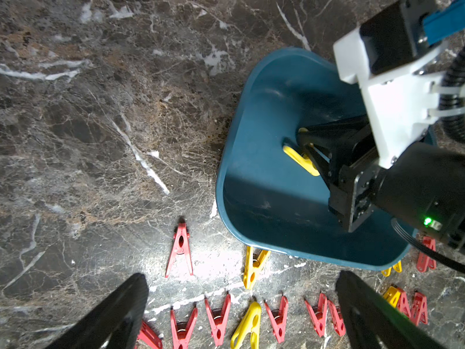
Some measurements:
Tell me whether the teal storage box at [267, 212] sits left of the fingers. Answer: no
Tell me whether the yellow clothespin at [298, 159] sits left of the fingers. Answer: no
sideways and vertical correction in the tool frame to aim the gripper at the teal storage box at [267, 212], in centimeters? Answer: 3.4 centimeters to the right; 6.5 centimeters down
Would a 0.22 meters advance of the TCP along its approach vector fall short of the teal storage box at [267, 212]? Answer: no
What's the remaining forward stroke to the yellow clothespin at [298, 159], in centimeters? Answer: 15.2 centimeters
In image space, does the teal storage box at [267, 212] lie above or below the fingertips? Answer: above
